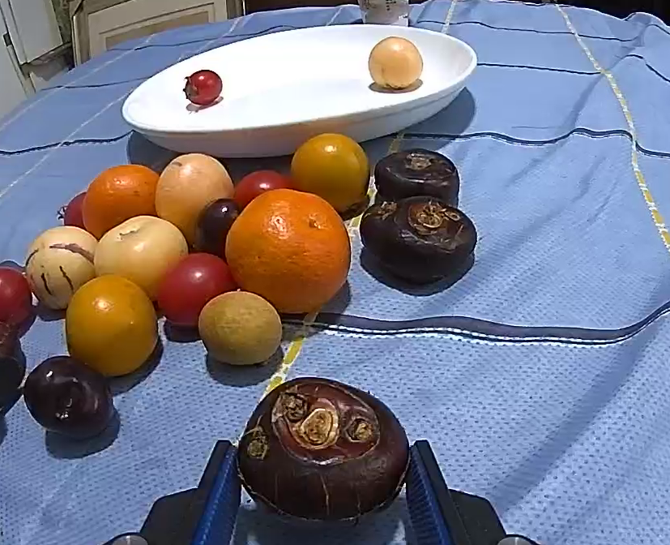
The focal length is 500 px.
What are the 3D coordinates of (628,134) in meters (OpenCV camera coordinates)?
(0.184, -0.092, 0.269)

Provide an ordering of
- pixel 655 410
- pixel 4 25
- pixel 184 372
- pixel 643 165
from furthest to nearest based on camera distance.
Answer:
1. pixel 4 25
2. pixel 643 165
3. pixel 184 372
4. pixel 655 410

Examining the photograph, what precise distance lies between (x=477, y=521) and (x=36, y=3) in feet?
6.067

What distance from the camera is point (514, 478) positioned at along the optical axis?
12.7cm

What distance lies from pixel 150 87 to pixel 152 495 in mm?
331

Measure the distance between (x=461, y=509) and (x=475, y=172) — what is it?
0.209 m

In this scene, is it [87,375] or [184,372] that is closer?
[87,375]

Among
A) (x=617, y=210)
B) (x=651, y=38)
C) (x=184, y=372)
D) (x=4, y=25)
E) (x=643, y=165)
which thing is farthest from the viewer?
(x=4, y=25)

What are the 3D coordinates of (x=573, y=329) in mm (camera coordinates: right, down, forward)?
(88, 19, 169)

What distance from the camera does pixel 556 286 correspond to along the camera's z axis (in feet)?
0.615

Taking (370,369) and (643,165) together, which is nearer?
(370,369)

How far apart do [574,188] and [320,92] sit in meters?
0.211

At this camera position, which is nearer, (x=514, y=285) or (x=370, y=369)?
(x=370, y=369)

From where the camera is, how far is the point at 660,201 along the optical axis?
22.5 cm

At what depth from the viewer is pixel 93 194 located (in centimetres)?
22.5

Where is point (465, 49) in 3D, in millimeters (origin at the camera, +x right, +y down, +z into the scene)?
(96, -167, 335)

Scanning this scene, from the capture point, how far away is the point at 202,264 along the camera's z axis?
0.188 metres

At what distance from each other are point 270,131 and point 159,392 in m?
0.143

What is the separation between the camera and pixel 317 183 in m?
0.230

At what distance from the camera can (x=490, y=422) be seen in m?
0.145

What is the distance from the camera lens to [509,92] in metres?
0.350

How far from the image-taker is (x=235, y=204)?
21.2cm
